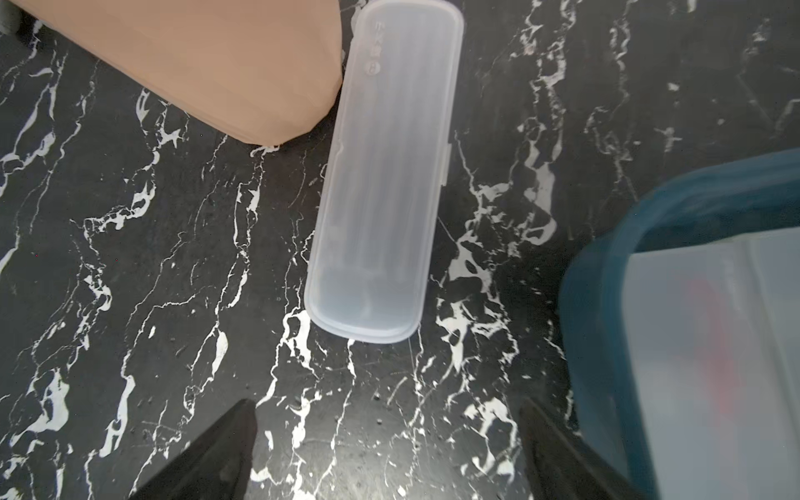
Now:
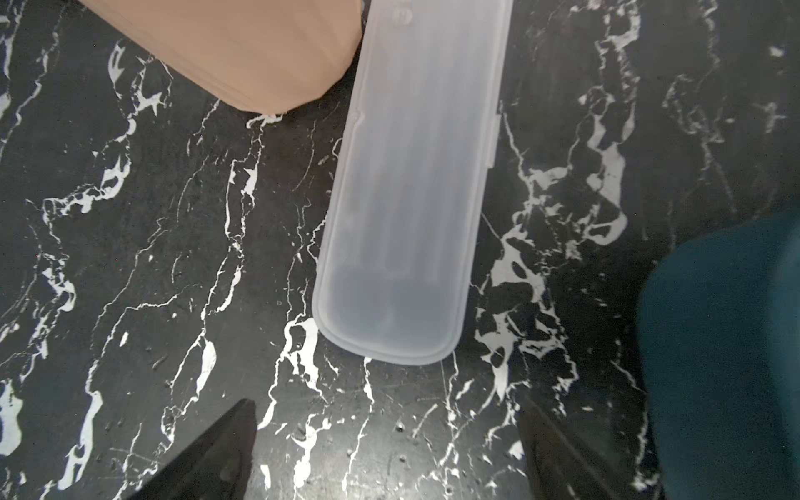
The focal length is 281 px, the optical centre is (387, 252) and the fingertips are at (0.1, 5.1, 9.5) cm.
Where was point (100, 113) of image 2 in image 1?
[130, 147]
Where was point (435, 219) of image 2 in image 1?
[400, 227]
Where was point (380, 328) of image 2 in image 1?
[360, 315]
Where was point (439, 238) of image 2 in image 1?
[403, 242]
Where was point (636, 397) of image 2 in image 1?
[563, 366]
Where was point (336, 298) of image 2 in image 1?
[324, 292]
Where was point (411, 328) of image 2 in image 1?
[384, 314]
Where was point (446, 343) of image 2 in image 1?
[411, 323]
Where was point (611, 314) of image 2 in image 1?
[544, 300]
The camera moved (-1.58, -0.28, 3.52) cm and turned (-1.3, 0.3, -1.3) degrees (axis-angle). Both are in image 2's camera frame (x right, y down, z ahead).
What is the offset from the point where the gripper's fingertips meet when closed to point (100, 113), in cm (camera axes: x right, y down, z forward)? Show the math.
Same point in image 1: (130, 147)
Lens distortion: small
Without the rotation = (130, 147) rotated by (1.3, -0.3, 1.3) degrees = (127, 133)
Shift in x = 127 - 100 = 27 px
Pixels from centre = 127 - 387 = -260 px
Depth = (focal length · move right - pixels from centre · move ahead) / shift = (281 · (-1.58) - (-260) · 3.52) / 27 = (-443.98 - (-915.2)) / 27 = 471.22 / 27 = 17.5 cm
Right of the camera ≈ -18.0 cm
Down from the camera ≈ -8.1 cm
From the fingertips = (right, down, depth) - fingertips = (-18.0, -8.1, 17.5) - (0.1, 5.1, 9.5) = (-18.1, -13.2, 8.0) cm
Between the fingers? no
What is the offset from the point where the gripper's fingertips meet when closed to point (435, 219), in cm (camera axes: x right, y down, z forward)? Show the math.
Same point in image 1: (400, 227)
Lens distortion: small
Without the rotation = (400, 227) rotated by (1.3, -0.3, 1.3) degrees = (399, 221)
Shift in x = 399 - 435 = -36 px
Pixels from centre = 399 - 387 = 12 px
Depth = (focal length · move right - pixels from centre · move ahead) / shift = (281 · (-1.58) - 12 · 3.52) / (-36) = (-443.98 - 42.24) / (-36) = -486.22 / (-36) = 13.5 cm
Right of the camera = (x - centre x) · depth / focal length = (435 - 387) · 13.5 / 281 = 2.3 cm
Down from the camera = (y - centre y) · depth / focal length = (219 - 252) · 13.5 / 281 = -1.6 cm
From the fingertips = (right, down, depth) - fingertips = (2.3, -1.6, 13.5) - (0.1, 5.1, 9.5) = (2.2, -6.7, 4.0) cm
Between the fingers? no
